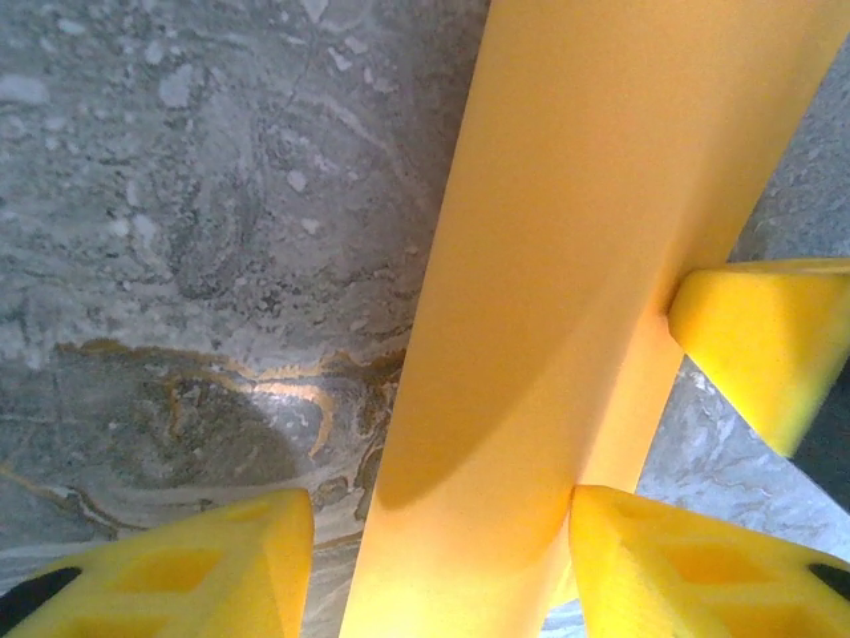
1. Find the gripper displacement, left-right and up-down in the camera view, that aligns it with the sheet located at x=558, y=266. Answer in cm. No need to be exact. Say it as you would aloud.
two centimetres right, then four centimetres up
